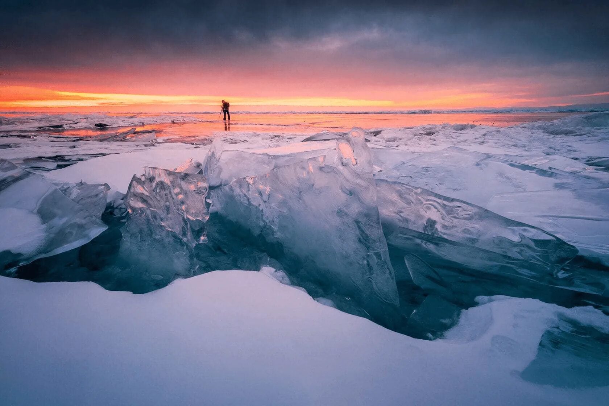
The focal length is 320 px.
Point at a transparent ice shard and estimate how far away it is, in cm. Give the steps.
Pixel: (319, 224)
Edge pixels: (248, 176), (397, 299)
Size in pixels = sqrt((397 - 248)^2 + (299 - 176)^2) = 193 px
True size ≈ 70.0 cm
Distance = focal length * true size / size in pixels = 320 * 70.0 / 193 = 116.1 cm
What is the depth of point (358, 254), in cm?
104.2
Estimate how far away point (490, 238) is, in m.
1.175
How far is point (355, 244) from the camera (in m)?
1.058
